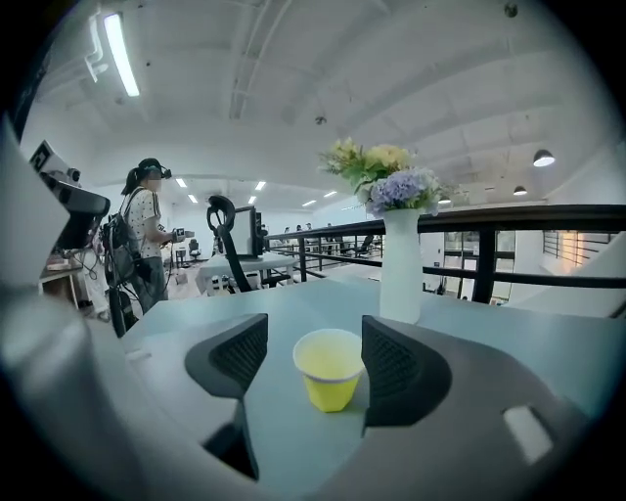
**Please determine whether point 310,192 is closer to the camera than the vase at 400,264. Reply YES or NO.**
NO.

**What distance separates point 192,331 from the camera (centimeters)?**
25

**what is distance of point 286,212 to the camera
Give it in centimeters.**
522

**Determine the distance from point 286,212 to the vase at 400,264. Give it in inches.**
206

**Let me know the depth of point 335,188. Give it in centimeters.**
374

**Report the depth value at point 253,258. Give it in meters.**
1.34

